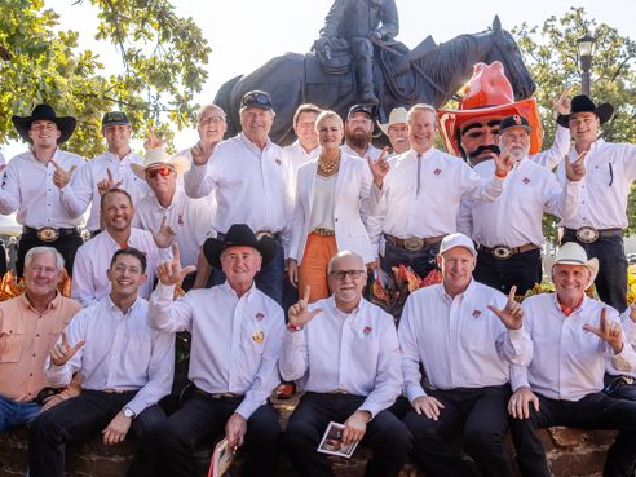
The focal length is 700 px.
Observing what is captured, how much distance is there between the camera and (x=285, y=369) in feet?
13.4

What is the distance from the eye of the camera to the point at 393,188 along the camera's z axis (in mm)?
5444

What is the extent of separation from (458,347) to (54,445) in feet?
7.67

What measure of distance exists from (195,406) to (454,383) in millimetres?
1533

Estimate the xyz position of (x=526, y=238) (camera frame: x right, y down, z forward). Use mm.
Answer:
(1556, 0, 5195)

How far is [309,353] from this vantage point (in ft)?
13.6

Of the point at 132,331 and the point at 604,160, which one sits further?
the point at 604,160

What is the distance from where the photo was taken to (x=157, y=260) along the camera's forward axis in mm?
5188

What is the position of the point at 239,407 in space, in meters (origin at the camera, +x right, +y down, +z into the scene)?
(-0.44, 0.95, 3.95)

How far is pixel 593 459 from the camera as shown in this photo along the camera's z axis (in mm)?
4258

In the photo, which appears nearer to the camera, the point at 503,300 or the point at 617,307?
the point at 503,300

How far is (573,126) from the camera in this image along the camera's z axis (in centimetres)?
518

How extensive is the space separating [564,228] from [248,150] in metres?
2.45

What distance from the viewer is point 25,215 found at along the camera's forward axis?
545 cm

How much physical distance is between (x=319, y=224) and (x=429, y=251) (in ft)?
2.89

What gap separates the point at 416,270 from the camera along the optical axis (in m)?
5.37

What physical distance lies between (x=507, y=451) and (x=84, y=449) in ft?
7.99

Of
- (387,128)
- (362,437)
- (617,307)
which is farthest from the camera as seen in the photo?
(387,128)

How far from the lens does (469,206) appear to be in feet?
18.0

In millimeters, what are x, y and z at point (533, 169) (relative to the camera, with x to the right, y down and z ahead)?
(1651, -525, 5354)

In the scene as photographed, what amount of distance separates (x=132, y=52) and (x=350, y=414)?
6728mm

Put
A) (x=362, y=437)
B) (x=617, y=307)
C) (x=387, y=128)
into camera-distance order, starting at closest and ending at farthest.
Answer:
(x=362, y=437), (x=617, y=307), (x=387, y=128)

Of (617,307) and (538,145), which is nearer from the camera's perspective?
(617,307)
